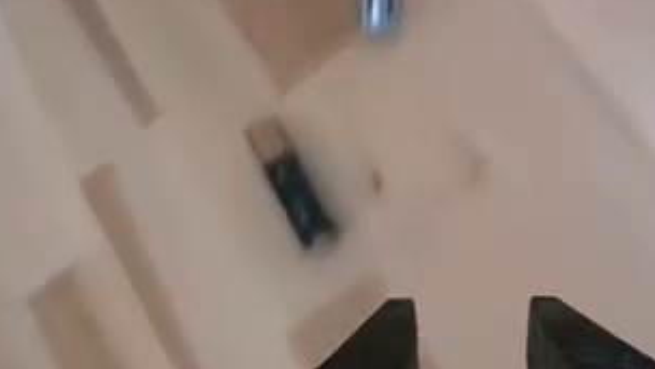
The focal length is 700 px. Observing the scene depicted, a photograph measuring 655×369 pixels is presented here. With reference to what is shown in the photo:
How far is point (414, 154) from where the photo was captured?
23.6 cm

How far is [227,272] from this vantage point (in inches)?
9.98

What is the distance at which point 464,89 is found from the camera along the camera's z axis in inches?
9.22

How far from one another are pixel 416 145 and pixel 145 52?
12.2 centimetres

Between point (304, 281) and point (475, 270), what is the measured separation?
5.9 centimetres

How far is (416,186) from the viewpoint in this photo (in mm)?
233

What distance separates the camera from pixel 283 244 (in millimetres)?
248

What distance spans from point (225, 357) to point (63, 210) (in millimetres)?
94

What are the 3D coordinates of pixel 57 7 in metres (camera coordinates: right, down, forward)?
(-0.115, -0.075, 0.313)

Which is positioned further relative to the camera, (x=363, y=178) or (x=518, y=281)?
(x=363, y=178)

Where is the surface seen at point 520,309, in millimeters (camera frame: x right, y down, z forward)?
(60, 39, 211)

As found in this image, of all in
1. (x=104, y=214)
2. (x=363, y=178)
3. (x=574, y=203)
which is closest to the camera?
(x=574, y=203)

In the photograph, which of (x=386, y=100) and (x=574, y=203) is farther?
(x=386, y=100)

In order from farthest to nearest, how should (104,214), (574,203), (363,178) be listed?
(104,214), (363,178), (574,203)

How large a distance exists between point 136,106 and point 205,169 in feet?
0.14

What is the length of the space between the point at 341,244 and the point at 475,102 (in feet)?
0.22

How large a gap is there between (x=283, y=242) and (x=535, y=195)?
8.9 cm

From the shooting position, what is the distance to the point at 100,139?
288mm

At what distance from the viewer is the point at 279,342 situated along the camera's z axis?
240 millimetres

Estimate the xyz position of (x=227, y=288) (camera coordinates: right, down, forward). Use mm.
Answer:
(-35, 37, 252)

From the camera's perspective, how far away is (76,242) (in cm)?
28.2

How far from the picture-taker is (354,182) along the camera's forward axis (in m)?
0.24
